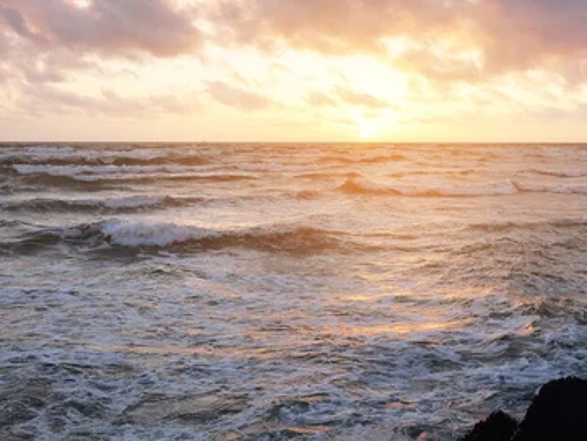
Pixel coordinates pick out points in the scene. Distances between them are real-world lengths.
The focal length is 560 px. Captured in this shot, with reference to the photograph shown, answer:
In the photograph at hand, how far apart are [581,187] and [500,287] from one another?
71.8 ft

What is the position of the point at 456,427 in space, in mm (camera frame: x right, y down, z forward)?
(1332, 1693, 4522)

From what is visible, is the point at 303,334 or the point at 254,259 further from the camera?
the point at 254,259

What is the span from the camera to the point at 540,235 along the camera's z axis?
550 inches

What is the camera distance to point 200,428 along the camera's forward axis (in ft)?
15.5

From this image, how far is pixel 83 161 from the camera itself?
48.1 m

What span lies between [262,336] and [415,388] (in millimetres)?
2313

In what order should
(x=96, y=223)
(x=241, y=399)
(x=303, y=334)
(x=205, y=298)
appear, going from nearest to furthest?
(x=241, y=399), (x=303, y=334), (x=205, y=298), (x=96, y=223)

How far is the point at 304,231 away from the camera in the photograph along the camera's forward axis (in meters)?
14.9

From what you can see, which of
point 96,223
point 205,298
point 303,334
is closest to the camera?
point 303,334

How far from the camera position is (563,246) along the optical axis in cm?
1229

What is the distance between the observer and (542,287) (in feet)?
28.8

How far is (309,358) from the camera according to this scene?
20.4ft

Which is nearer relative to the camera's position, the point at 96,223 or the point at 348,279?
the point at 348,279

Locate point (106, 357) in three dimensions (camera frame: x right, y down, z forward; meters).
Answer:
(-2.08, 1.53, 6.50)

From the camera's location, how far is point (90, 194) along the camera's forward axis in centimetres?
2727

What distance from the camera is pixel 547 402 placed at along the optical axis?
3.52 metres

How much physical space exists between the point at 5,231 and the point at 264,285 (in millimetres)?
9615

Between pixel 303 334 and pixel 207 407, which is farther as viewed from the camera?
pixel 303 334

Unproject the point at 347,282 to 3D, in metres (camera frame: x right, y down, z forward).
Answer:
(0.95, 1.09, 9.90)

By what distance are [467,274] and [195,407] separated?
627 cm

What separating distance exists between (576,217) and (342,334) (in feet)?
43.6

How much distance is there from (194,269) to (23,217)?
1058 cm
